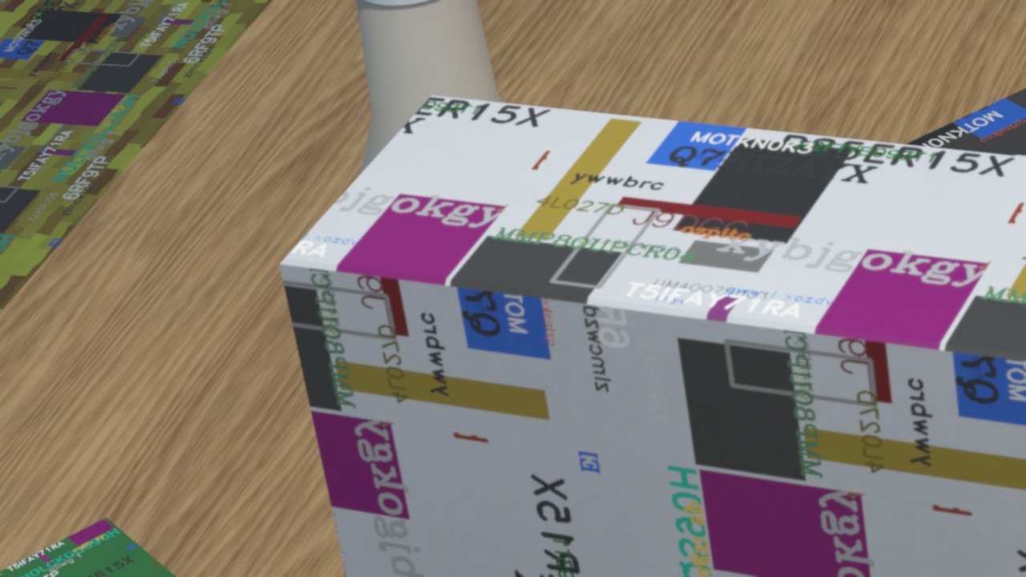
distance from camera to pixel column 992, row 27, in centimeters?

It's about 122.9 cm away.

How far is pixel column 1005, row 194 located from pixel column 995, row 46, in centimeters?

Straight line: 66.4 cm.

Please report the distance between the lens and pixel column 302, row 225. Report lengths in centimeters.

Pixel column 302, row 225 sits about 118.2 cm away.

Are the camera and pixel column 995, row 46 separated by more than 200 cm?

no

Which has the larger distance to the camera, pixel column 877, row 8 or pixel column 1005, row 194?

Looks like pixel column 877, row 8.

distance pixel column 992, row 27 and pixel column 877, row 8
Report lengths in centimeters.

It comes to 4.6 cm.

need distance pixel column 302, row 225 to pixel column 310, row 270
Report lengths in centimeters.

About 60.7 cm, straight-line.

